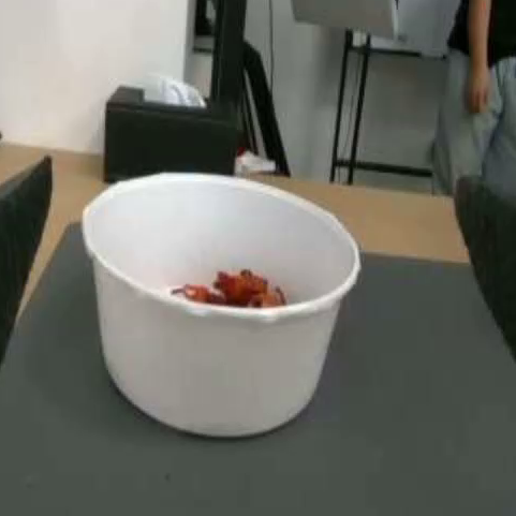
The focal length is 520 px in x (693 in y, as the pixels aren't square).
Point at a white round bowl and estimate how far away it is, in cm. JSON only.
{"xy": [212, 370], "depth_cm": 35.4}
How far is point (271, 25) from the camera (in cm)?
287.8
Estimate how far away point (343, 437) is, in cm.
39.5
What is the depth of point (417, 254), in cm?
69.6
